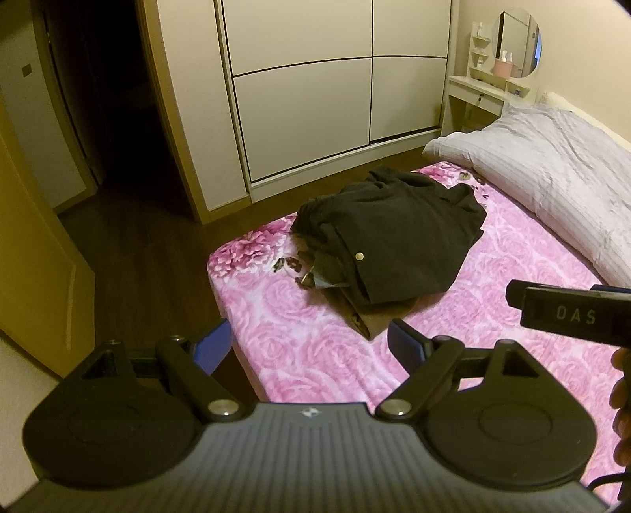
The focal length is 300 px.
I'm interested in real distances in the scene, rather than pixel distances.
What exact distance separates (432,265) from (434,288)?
0.05 metres

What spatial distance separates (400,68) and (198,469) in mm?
2115

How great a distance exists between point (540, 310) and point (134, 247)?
6.031ft

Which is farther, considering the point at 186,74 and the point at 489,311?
the point at 186,74

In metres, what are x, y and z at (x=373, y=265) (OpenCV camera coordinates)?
(0.115, 0.020, 0.525)

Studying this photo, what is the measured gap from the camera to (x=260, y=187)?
169.9 centimetres

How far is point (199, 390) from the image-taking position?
67 mm

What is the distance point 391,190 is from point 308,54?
3.720ft

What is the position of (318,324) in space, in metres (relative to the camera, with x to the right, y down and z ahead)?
(0.018, 0.139, 0.580)

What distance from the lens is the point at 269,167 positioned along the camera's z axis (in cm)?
166.1

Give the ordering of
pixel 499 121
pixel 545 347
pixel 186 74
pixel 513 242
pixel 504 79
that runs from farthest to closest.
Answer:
pixel 504 79 > pixel 499 121 > pixel 186 74 > pixel 513 242 > pixel 545 347

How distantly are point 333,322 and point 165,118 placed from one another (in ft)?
4.03

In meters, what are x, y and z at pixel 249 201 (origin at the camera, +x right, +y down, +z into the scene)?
(-0.359, -0.314, 1.718)

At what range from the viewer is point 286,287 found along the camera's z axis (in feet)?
2.11

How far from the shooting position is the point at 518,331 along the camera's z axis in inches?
21.42

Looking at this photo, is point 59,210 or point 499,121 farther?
point 59,210

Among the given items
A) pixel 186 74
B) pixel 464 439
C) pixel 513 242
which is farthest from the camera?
pixel 186 74

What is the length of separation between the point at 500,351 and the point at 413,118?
7.520 ft

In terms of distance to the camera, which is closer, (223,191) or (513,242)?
(513,242)

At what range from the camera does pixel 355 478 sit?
41 mm

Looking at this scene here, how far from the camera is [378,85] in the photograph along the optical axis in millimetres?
1629

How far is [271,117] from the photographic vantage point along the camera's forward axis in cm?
145.3

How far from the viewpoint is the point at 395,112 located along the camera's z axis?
1855 millimetres
